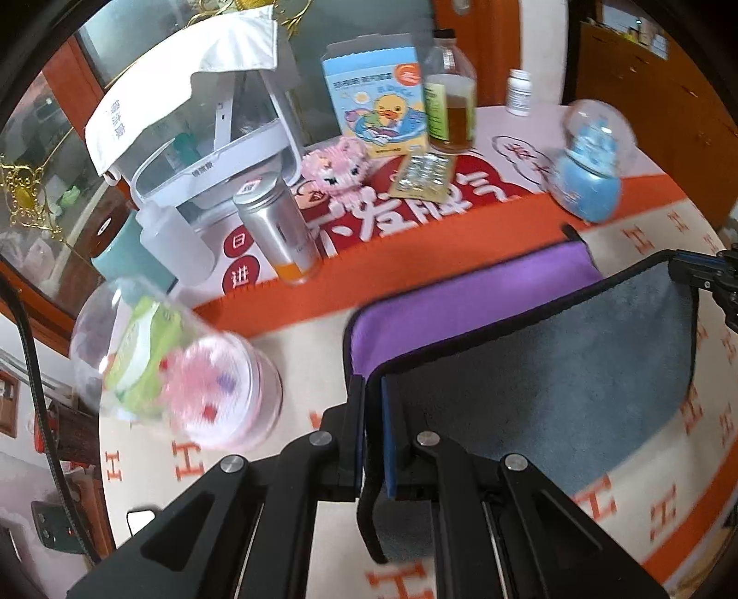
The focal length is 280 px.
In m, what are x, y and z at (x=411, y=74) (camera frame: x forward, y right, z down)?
(0.266, 0.056, -0.305)

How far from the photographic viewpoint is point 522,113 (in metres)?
0.41

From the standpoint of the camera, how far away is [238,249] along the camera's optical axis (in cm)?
34.9

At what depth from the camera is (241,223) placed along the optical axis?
0.38 metres

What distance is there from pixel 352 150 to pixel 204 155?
20.3 cm

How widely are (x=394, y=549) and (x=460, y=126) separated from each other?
0.45m

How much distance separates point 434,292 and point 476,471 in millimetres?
198

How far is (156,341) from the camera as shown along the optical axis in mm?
208

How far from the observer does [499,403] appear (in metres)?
0.13

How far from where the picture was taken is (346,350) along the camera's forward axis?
0.23 m

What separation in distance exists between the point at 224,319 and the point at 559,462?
1.082ft

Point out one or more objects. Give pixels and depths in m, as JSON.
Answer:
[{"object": "duck box", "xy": [374, 102], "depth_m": 0.305}, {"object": "white container", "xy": [208, 129], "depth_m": 0.270}, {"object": "towel", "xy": [554, 369], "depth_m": 0.127}, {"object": "pink snow globe", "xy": [185, 369], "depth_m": 0.160}, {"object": "silver can", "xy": [282, 235], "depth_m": 0.241}]

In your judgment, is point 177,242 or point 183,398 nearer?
point 183,398

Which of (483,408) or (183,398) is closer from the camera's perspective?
(483,408)

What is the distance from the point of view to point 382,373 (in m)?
0.14

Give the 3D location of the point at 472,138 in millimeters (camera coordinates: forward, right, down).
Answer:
(347, 158, -262)

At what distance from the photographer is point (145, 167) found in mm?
207

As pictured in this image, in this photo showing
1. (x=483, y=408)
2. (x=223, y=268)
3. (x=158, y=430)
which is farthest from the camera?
(x=223, y=268)
